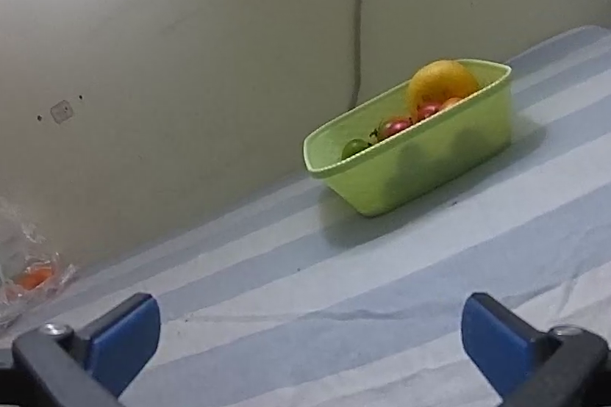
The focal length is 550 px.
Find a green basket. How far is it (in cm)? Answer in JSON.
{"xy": [437, 149], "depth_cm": 39.0}
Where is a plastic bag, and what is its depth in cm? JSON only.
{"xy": [4, 269], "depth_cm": 72.2}
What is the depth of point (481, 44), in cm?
65.6
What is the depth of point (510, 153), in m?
0.393
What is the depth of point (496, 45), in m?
0.654
